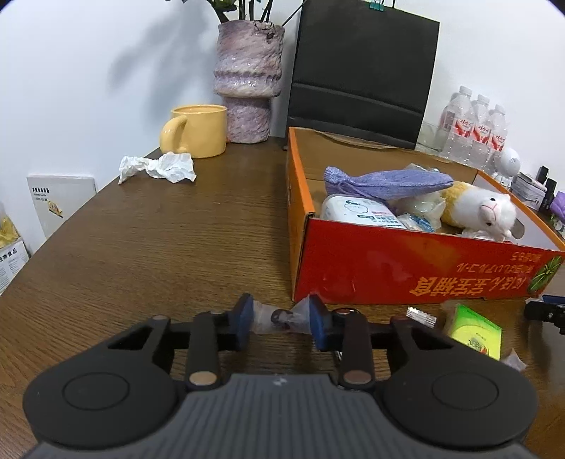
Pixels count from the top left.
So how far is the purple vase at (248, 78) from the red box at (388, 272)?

The red box at (388, 272) lies at a distance from the purple vase at (248, 78) of about 40.4cm.

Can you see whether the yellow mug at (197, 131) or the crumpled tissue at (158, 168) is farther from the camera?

When the yellow mug at (197, 131) and the crumpled tissue at (158, 168) are compared by camera distance, the farther is the yellow mug.

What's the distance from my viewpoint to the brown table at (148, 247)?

The brown table at (148, 247) lies at roughly 21.4cm from the camera.

